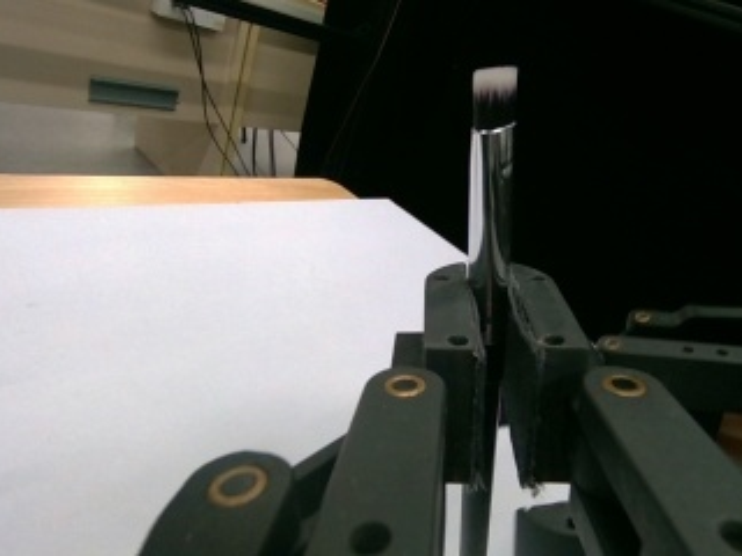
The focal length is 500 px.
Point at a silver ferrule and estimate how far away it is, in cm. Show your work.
Position in the image: (490, 202)
Edges: (486, 341), (492, 130)
Span in the image = √((492 − 486)² + (341 − 130)²) = 211 px
Physical span ≈ 3.9 cm
Distance from the camera = focal length × physical span ÷ span in the image = 500 × 3.9 ÷ 211 = 9.2 cm
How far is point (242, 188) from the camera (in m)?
0.539
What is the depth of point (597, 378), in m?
0.074
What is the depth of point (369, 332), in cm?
36.3
